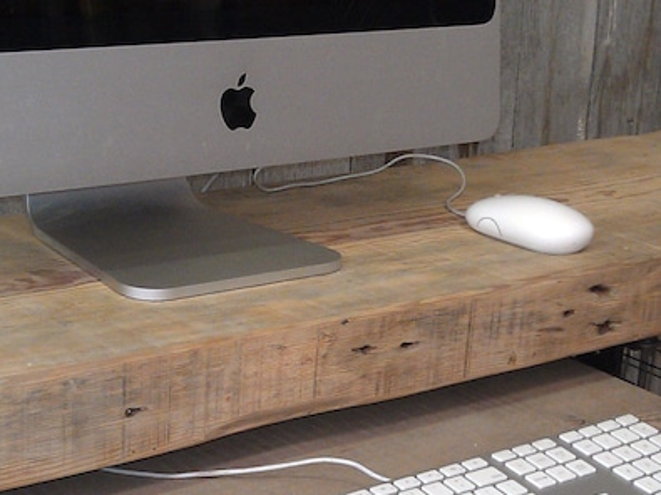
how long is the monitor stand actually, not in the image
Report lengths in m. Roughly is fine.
Roughly 0.2 m
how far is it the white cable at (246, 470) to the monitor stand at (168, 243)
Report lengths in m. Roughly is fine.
Roughly 0.2 m
